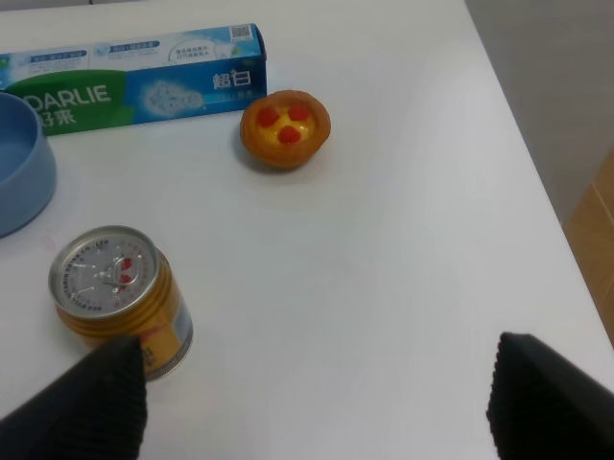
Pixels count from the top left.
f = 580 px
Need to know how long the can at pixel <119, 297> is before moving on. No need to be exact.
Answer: Roughly 10 centimetres at its longest.
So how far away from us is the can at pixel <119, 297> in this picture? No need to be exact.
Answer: About 32 centimetres from the camera.
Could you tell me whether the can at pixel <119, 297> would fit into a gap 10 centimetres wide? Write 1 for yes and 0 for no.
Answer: 1
